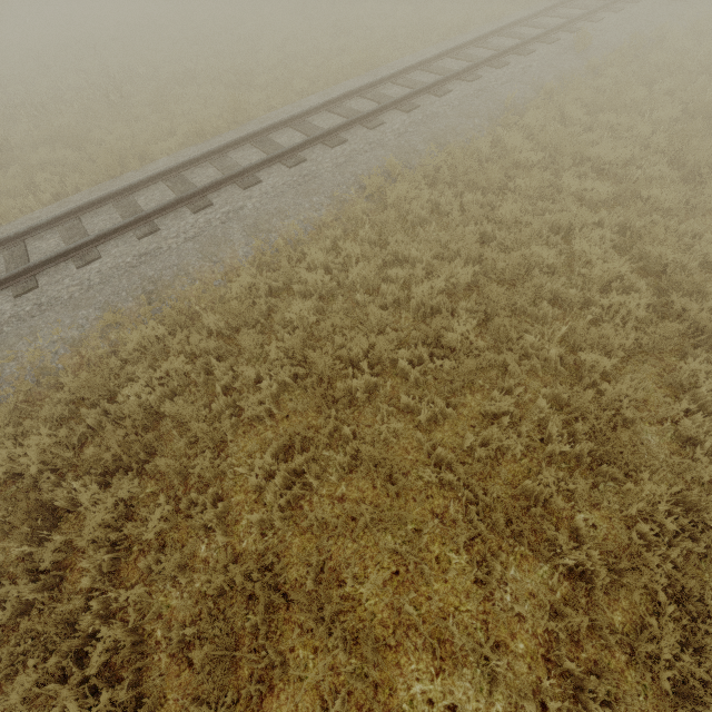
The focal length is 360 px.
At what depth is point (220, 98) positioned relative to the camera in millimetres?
12500

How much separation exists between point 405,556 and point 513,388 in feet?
8.54

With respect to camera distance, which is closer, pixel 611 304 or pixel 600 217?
pixel 611 304

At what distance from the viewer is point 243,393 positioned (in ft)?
18.5

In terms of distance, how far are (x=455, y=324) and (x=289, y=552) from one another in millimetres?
3746

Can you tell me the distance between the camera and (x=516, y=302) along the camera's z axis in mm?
5883

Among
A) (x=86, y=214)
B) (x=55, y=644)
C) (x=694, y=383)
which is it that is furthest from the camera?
(x=86, y=214)

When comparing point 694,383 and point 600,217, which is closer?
point 694,383

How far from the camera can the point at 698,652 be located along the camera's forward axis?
127 inches

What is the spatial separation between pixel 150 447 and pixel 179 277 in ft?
10.7

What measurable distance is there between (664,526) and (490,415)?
2.03 meters

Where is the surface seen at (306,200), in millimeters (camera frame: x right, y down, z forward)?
(-1075, -3370, 7730)

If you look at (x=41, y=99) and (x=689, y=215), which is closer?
(x=689, y=215)

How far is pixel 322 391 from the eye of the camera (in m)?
4.89

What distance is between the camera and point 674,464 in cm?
433

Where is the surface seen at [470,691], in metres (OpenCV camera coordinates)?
(1.08, 3.18, 3.37)

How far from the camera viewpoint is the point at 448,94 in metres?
9.80

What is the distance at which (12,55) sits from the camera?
66.3ft

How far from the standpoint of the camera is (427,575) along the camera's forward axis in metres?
3.78

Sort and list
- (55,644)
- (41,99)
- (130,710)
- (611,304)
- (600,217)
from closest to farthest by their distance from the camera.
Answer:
(130,710), (55,644), (611,304), (600,217), (41,99)

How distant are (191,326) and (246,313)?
1322mm

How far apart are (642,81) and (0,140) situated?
19.7 meters

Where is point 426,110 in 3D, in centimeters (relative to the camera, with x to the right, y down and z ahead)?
(187, -648, 940)
